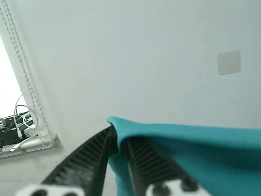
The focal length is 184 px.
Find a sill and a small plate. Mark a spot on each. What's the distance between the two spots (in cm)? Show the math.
Sill: at (34, 145), depth: about 60.9 cm
Small plate: at (228, 61), depth: about 52.7 cm
Offset in the image plane: about 64.9 cm
Depth offset = 60.9 - 52.7 = 8.2 cm
Distance = sqrt(offset in the image plane^2 + depth offset^2) = sqrt(64.9^2 + 8.2^2) = 65.4 cm
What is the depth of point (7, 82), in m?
0.643
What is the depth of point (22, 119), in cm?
66.0
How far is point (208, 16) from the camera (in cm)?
51.0
